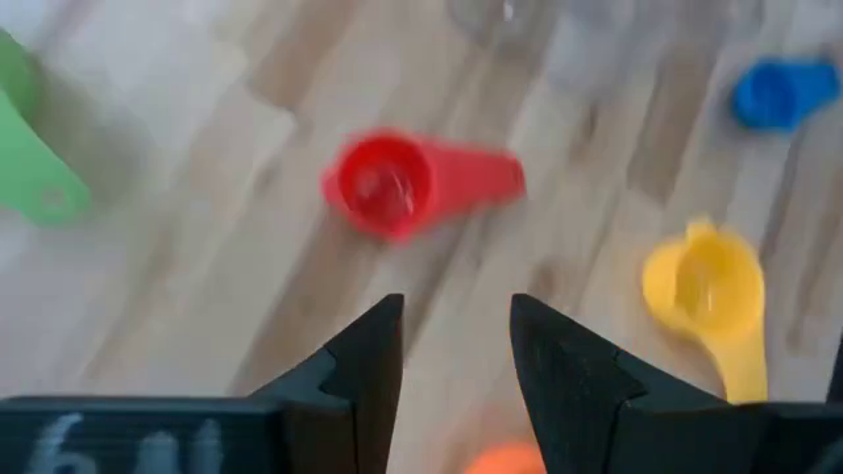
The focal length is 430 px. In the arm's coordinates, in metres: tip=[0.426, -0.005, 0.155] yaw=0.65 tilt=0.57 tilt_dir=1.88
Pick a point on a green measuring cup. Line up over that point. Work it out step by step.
Green measuring cup: at (45, 191)
Where the gripper would land: (387, 318)
Offset right in the picture: about -0.173 m
Offset up in the picture: about 0.060 m
Picture right, in the arm's axes = (cos(yaw), sin(yaw)) = (cos(0.65), sin(0.65)) = (0.796, 0.605)
Picture up, in the arm's axes = (-sin(yaw), cos(yaw)) = (-0.605, 0.796)
Move = offset right * picture right + offset up * picture up = -0.173 * (0.796, 0.605) + 0.060 * (-0.605, 0.796) = (-0.174, -0.057) m
Target = tip + move = (0.426, -0.005) + (-0.174, -0.057) = (0.252, -0.062) m
Length of the move = sqrt((-0.174)^2 + (-0.057)^2) = 0.183 m
Lined up before moving (within 0.02 m)? 0.183 >= 0.02, so no
